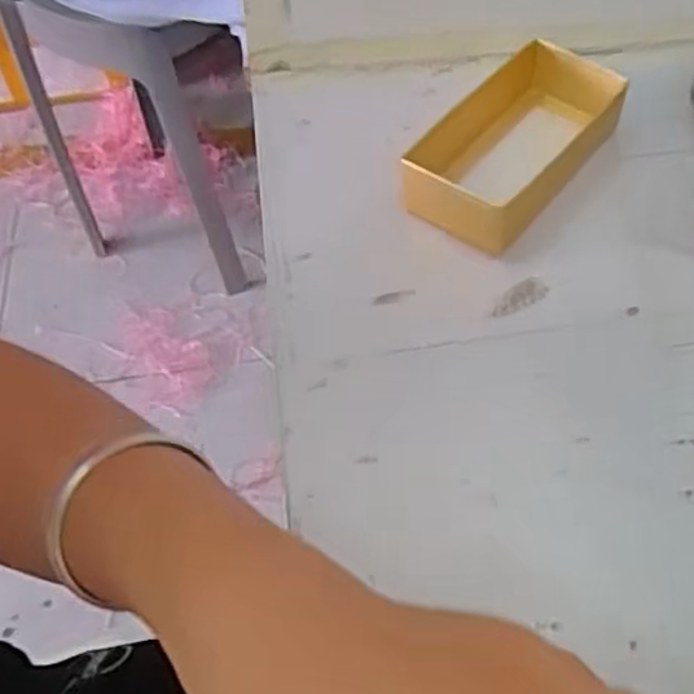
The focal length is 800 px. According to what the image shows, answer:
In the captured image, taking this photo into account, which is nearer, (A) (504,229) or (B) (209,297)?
(A) (504,229)

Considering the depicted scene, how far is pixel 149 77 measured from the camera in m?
1.058

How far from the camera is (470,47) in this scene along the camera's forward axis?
437mm

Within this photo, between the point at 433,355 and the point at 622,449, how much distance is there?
8.7 centimetres

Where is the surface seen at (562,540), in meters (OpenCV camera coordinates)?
(0.079, 0.071, 0.281)

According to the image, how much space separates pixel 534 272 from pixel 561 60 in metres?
0.120

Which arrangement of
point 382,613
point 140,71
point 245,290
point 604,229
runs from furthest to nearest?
1. point 245,290
2. point 140,71
3. point 604,229
4. point 382,613

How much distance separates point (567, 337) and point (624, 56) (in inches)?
8.17

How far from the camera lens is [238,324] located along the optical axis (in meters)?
1.282

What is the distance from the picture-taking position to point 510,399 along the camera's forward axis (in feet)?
1.034

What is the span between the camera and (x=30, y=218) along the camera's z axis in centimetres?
146.0

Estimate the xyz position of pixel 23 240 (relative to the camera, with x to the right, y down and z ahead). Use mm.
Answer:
(-511, -175, 1450)

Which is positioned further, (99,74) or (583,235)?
(99,74)

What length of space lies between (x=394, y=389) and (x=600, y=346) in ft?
0.293

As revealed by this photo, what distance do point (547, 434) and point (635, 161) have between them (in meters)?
0.166

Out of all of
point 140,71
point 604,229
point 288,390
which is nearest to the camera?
point 288,390

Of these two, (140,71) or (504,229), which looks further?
(140,71)

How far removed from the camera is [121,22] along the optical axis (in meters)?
0.999

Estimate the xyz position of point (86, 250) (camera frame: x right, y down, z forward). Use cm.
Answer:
(-40.4, -15.5, 140.7)

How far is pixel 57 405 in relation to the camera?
0.323 m

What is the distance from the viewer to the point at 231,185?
4.916ft

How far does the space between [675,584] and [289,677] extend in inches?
5.61

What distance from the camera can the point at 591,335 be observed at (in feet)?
1.086
